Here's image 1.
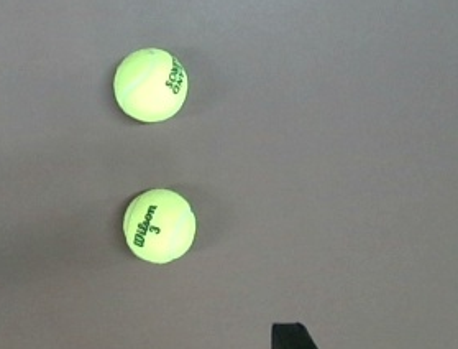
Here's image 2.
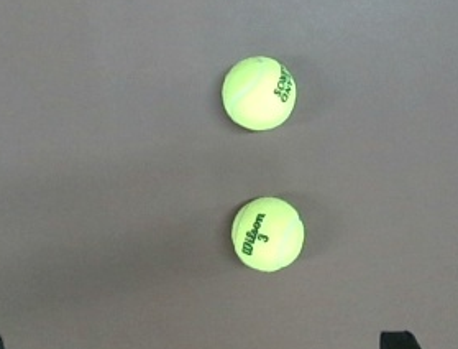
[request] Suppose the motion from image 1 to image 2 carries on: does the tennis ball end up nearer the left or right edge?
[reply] right
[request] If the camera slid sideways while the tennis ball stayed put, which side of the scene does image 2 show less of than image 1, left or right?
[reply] right
